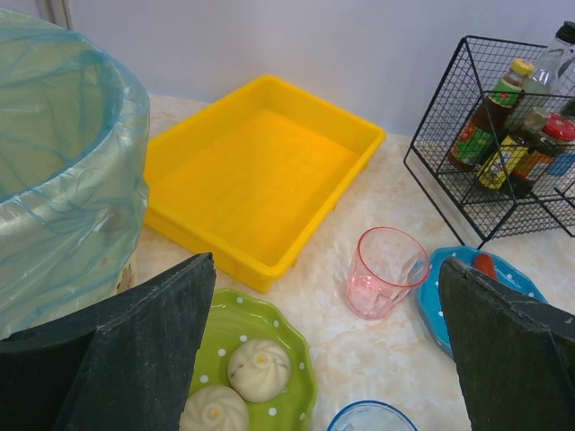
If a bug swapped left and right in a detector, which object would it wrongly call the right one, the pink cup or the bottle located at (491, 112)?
the pink cup
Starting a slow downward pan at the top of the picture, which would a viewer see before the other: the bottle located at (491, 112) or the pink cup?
the bottle
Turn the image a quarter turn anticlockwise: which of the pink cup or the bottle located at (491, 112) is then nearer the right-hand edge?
the pink cup
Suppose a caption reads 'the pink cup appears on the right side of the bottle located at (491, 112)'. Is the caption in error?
yes
